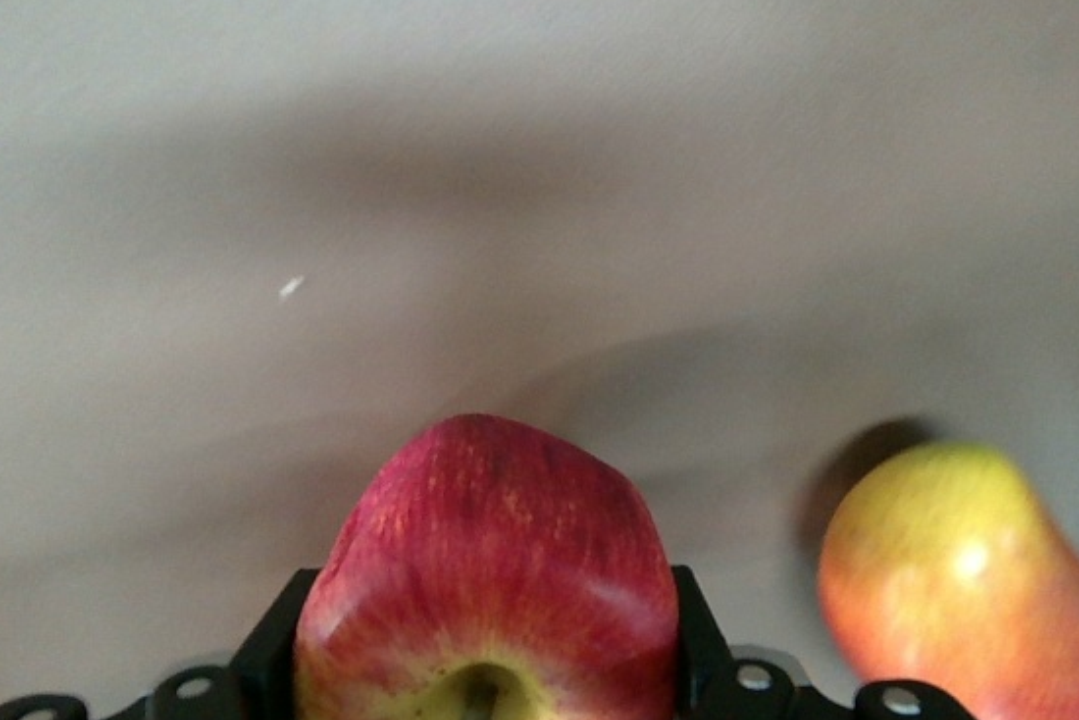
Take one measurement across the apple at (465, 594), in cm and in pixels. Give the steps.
Real size ≈ 6.1 cm
Edges: (308, 594), (675, 594)
Size in pixels = 675 - 308 = 367 px
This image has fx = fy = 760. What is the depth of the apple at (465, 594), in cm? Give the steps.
Distance = focal length × real size / size in pixels = 760 × 6.1 / 367 = 12.6 cm
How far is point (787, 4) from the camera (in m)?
0.16
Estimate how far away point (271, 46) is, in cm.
15.0
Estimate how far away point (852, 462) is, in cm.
20.4
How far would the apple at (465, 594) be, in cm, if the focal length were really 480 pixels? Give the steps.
Distance = focal length × real size / size in pixels = 480 × 6.1 / 367 = 8.0 cm
